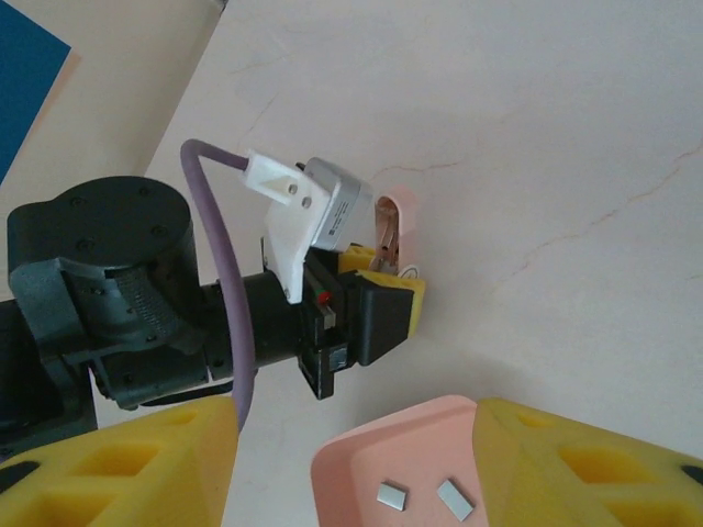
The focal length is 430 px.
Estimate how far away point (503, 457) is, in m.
0.078
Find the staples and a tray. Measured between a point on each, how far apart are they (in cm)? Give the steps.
Staples: at (391, 496), depth ≈ 29.5 cm
Tray: at (352, 483), depth ≈ 31.4 cm
Difference across the image ≈ 2.7 cm
Depth difference = 31.4 - 29.5 = 1.9 cm
Distance = √(difference across the image² + depth difference²) = √(2.7² + 1.9²) = 3.3 cm
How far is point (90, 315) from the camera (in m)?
0.181
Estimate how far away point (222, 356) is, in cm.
23.7
